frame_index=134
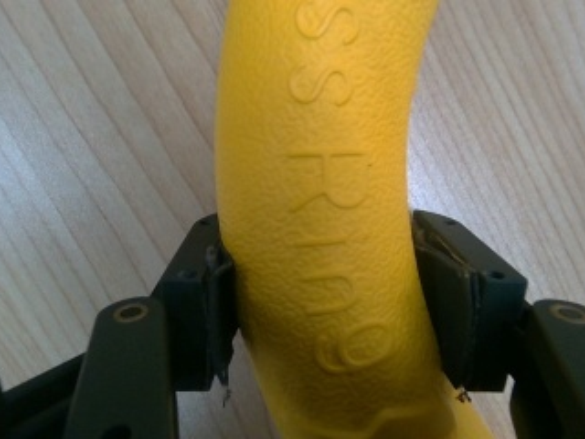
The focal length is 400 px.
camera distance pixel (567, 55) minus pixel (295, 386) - 4.0 cm.
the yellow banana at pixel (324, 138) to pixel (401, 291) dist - 2.8 cm.
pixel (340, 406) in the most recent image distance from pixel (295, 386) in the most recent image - 0.8 cm.
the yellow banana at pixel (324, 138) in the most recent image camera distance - 5.8 cm.
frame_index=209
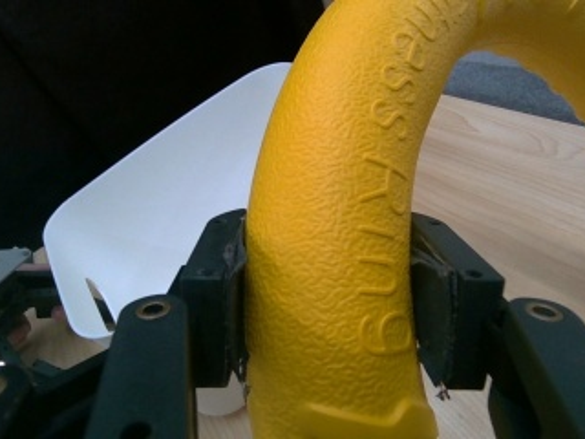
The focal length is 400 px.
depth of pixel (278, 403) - 7.6 cm.
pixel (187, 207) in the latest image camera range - 39.7 cm.
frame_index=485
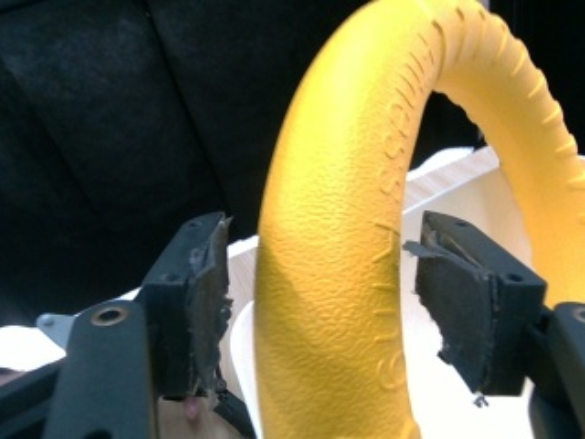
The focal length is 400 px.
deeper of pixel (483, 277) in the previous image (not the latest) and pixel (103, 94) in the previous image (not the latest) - Pixel (103, 94) in the previous image (not the latest).
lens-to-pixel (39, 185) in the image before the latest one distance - 123.1 cm.
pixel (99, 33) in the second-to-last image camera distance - 117.5 cm.
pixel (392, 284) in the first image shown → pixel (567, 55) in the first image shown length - 8.9 cm.
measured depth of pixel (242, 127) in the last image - 126.0 cm.
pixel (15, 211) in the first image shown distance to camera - 10.9 cm.
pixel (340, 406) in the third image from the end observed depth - 6.4 cm.
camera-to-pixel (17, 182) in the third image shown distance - 108.8 cm.
